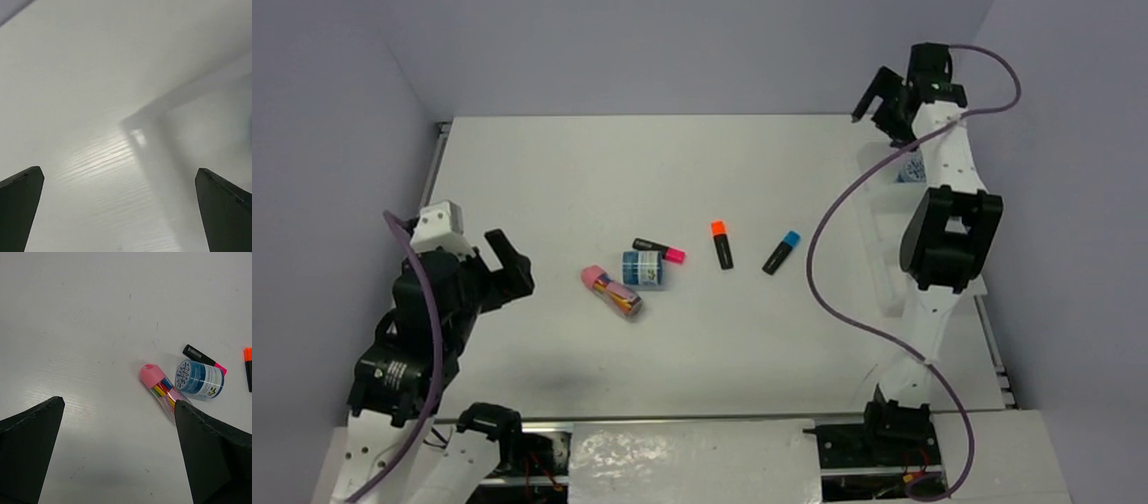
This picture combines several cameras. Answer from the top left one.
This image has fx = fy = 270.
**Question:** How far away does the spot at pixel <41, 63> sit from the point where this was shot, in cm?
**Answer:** Roughly 31.1 cm

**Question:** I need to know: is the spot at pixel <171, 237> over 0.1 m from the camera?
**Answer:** Yes

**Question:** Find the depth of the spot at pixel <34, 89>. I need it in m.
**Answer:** Roughly 0.320 m

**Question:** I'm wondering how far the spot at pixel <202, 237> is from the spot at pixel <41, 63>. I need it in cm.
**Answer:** Roughly 26.2 cm

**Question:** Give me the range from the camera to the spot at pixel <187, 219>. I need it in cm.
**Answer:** Roughly 28.0 cm

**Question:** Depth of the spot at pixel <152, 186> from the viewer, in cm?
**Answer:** Roughly 28.9 cm

